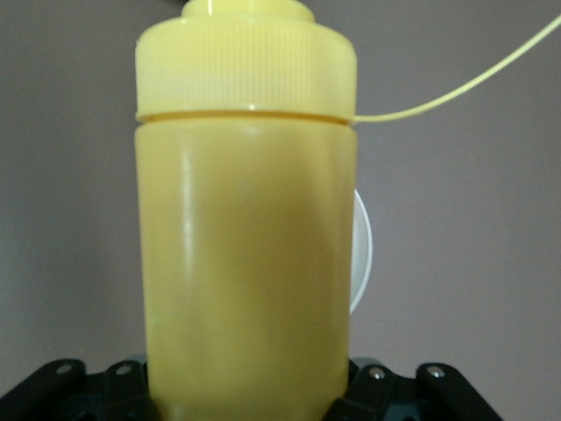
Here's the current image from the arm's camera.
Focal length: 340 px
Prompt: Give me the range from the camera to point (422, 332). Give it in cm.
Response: That's 33cm.

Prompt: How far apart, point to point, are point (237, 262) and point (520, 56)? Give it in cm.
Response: Straight line: 36cm.

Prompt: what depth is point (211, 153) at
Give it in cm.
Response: Maybe 7cm.

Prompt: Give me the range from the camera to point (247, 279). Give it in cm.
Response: Looks like 8cm.

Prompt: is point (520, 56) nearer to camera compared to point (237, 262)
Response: nope

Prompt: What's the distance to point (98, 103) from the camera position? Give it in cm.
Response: Approximately 32cm.

